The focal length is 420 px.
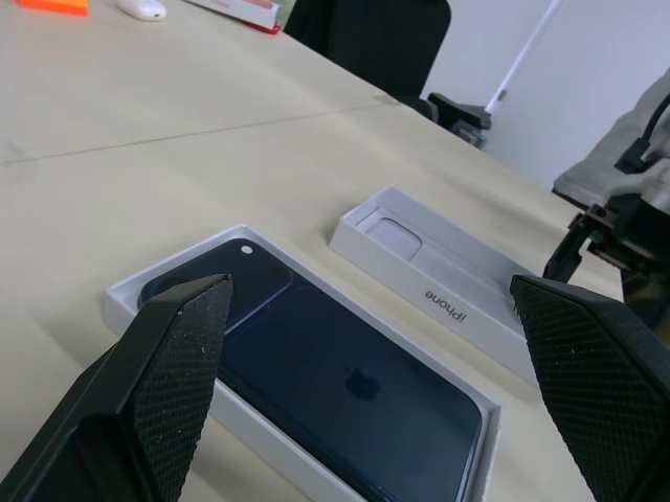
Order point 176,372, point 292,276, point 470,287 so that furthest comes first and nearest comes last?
1. point 470,287
2. point 292,276
3. point 176,372

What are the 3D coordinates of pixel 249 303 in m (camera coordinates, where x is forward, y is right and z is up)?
(0.192, -0.041, -0.023)

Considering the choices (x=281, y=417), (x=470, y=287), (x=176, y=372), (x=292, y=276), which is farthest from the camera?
(x=470, y=287)

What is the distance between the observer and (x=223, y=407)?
0.509 ft

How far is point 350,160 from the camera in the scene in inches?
16.18

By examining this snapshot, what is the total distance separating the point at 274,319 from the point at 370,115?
0.442 m

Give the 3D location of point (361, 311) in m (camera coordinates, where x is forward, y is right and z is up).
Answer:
(0.217, 0.013, -0.030)

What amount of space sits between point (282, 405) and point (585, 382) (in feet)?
0.370

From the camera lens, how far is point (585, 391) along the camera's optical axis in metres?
0.073

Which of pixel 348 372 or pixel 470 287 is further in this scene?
pixel 470 287

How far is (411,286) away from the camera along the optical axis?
0.273 metres

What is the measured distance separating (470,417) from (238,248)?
0.143 metres

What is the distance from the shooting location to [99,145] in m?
0.266

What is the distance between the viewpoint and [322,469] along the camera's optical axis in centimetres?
14.5

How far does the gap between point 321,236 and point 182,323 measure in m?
0.220

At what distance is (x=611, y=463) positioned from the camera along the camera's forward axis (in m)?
0.066

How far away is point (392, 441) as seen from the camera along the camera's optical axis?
6.49 inches

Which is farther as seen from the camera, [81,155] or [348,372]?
[81,155]

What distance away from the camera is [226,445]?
0.155 metres

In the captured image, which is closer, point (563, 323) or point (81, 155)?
point (563, 323)

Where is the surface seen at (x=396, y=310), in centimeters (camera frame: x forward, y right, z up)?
(26.4, 3.8, -3.6)

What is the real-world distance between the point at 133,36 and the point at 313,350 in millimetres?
425
